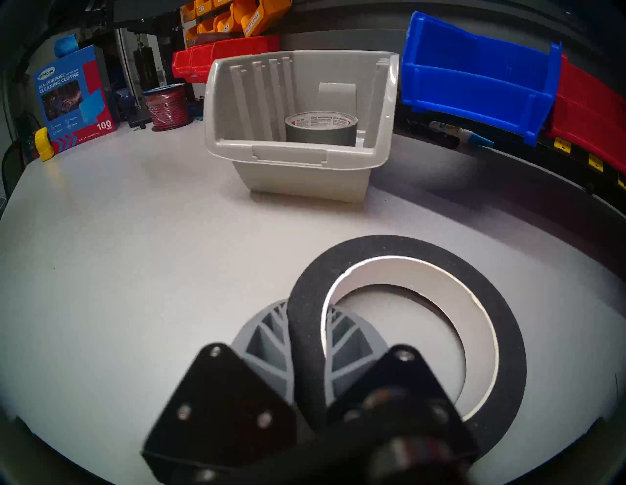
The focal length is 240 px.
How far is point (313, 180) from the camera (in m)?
0.21
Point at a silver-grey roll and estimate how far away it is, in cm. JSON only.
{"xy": [319, 129], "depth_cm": 25.1}
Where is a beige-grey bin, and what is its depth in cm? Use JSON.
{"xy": [294, 157], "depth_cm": 18.4}
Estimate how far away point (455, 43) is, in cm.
18.3
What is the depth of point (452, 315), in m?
0.13
